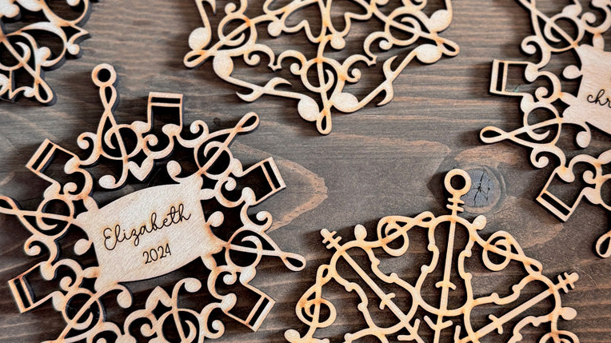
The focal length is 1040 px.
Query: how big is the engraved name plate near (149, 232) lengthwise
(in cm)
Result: 3.7
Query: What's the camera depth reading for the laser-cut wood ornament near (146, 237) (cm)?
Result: 29.4
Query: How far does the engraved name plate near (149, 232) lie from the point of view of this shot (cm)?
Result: 29.4
